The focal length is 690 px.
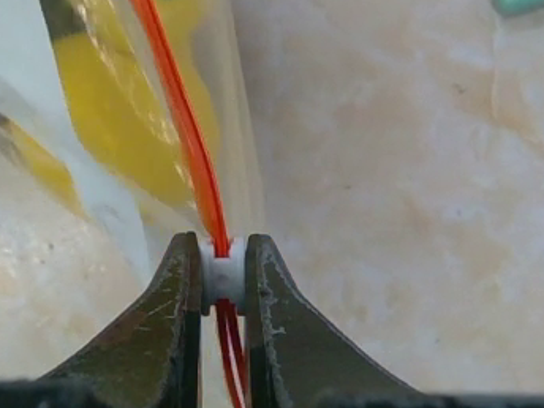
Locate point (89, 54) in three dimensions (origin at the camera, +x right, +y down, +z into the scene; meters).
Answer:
(-0.040, -0.033, 0.146)

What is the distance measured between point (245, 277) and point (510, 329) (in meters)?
0.279

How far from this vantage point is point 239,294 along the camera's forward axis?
108mm

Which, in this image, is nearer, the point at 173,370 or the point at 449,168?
the point at 173,370

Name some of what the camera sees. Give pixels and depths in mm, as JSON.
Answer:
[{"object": "white slider", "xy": [220, 275], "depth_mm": 117}]

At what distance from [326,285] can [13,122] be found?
0.209 m

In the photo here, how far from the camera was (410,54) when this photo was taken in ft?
1.190

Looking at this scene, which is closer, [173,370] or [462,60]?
[173,370]

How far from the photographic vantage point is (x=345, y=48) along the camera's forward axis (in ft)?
1.181

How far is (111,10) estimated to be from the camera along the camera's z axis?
14.1 centimetres

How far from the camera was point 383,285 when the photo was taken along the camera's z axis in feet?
1.163

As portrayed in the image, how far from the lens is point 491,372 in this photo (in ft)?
1.171

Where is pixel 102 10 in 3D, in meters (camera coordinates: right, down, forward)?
(-0.036, -0.041, 0.142)

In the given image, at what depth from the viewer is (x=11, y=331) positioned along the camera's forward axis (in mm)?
338

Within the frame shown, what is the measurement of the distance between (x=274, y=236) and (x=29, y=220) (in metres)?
0.124

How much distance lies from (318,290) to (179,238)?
22.3cm

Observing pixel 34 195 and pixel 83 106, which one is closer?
pixel 83 106

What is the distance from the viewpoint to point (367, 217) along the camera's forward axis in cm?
35.6
